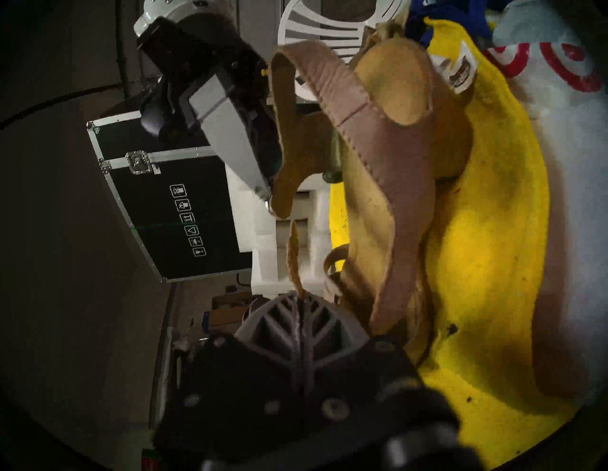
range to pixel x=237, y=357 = 6 centimeters
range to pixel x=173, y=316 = 289 centimeters
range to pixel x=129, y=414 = 180 centimeters
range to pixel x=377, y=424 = 4 centimeters
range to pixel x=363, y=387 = 6 centimeters
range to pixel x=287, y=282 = 115 centimeters
